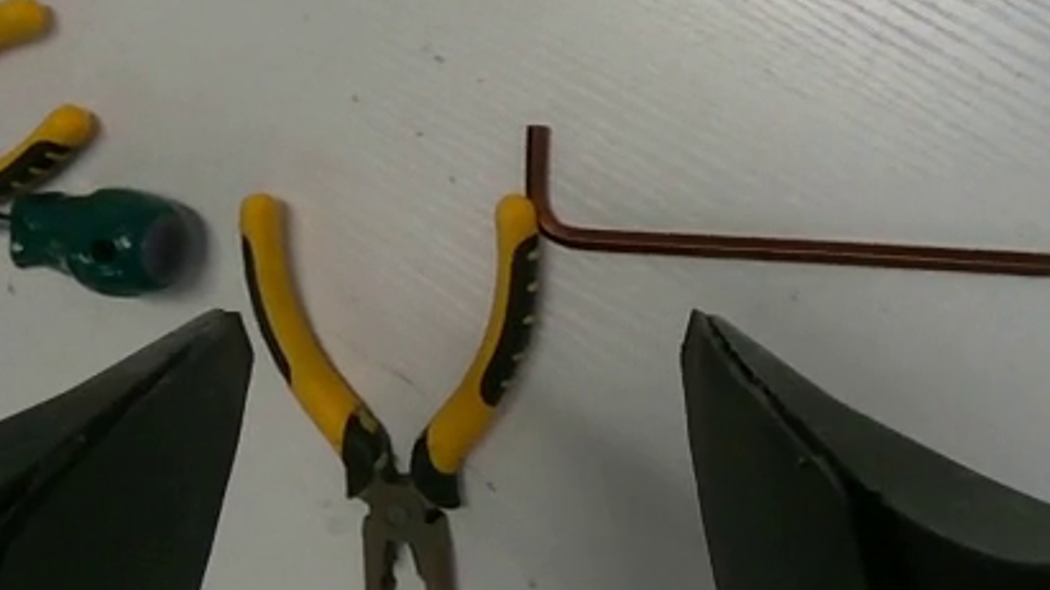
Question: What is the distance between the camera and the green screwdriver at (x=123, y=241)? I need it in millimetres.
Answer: Close to 297 millimetres.

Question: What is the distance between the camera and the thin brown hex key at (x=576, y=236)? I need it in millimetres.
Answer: Close to 284 millimetres.

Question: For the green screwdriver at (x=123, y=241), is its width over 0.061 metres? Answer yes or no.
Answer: No

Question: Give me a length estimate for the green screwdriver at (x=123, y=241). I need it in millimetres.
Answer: That's around 58 millimetres.

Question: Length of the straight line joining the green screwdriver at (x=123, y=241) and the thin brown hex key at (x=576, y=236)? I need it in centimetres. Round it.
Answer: Approximately 13 centimetres.

